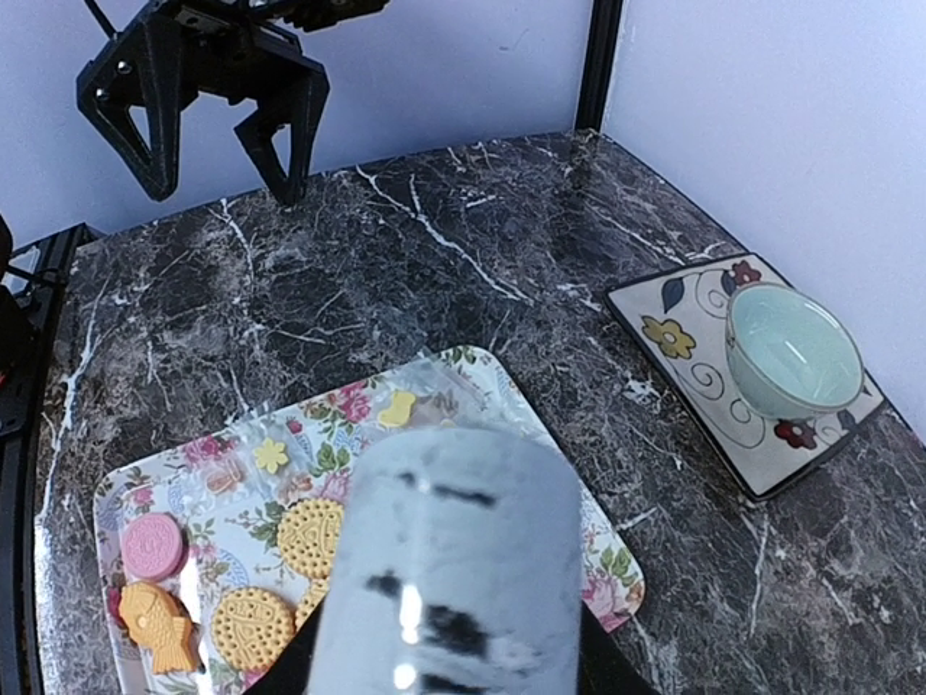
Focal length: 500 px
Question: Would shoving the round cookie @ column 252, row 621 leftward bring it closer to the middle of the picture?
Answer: no

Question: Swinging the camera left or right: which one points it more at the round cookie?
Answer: left

